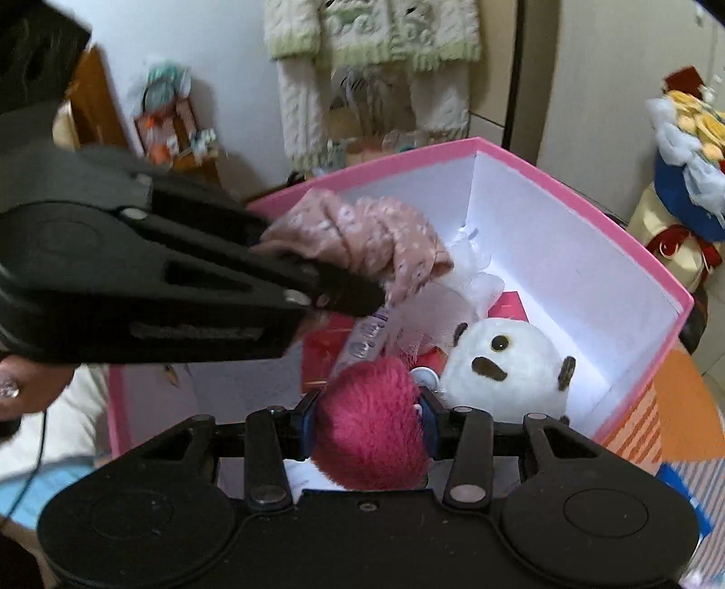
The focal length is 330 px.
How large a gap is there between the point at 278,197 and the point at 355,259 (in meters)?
0.10

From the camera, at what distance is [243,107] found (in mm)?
1121

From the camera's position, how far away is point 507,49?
0.65m

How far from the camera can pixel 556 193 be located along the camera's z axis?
19.7cm

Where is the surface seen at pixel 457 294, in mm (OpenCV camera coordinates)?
(60, -17, 217)

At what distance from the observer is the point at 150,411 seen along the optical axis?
0.473ft

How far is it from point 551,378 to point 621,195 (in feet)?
2.39

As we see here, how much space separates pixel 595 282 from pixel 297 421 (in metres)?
0.21

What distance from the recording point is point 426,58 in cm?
68.1

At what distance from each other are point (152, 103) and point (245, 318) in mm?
1286

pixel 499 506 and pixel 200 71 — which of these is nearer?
pixel 499 506

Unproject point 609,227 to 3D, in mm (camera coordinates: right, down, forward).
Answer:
(155, -59, 168)

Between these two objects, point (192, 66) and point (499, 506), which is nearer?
point (499, 506)

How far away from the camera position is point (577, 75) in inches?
19.08

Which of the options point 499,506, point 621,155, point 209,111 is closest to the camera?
point 499,506

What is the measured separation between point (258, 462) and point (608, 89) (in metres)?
0.84

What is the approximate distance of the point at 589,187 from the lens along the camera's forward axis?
2.109ft

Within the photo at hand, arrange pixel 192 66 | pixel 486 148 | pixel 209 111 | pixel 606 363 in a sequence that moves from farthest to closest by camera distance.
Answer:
pixel 209 111, pixel 192 66, pixel 486 148, pixel 606 363

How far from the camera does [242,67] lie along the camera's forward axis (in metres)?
0.98

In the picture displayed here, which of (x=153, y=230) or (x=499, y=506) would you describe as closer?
(x=499, y=506)

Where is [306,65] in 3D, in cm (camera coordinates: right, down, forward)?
(-14.8, -62.2, 64.0)

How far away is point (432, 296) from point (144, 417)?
18.3 centimetres

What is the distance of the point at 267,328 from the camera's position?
0.280 feet
